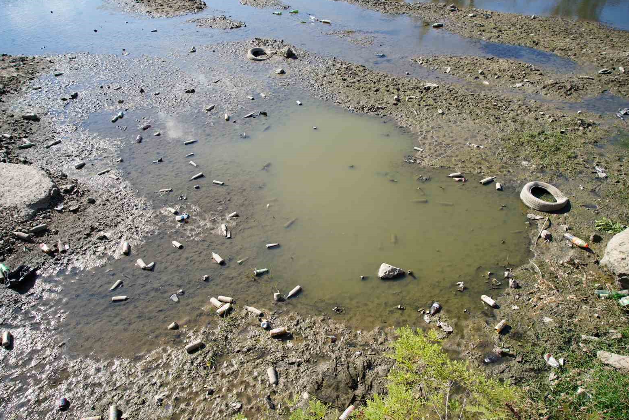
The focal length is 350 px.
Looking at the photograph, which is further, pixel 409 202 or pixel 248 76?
pixel 248 76

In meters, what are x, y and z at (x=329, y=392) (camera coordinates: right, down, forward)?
(0.18, 2.26, 4.37)

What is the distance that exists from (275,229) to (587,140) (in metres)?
7.95

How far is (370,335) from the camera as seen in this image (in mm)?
5046

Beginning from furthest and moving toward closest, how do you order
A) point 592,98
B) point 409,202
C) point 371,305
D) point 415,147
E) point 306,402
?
point 592,98
point 415,147
point 409,202
point 371,305
point 306,402

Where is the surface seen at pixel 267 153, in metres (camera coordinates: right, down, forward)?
(-1.14, -1.36, 8.58)

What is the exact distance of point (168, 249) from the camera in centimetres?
629

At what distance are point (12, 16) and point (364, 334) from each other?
68.8ft

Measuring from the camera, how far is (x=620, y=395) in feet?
12.7

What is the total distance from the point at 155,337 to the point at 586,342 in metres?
5.92

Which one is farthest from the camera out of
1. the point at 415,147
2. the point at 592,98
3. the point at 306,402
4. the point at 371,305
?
the point at 592,98

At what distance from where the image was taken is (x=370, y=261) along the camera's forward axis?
6.18 m

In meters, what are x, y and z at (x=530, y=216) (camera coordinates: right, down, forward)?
(4.23, 0.12, 6.89)

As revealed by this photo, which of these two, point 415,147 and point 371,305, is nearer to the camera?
point 371,305

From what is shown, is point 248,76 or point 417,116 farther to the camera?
point 248,76

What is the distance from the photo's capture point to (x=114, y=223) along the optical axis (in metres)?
6.73

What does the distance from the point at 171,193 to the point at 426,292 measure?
17.6 feet

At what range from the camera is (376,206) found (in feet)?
23.8

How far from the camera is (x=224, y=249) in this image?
629cm

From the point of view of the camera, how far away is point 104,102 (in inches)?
407

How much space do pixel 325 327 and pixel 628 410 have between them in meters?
3.47

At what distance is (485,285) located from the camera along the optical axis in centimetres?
572

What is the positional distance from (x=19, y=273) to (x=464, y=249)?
752 centimetres
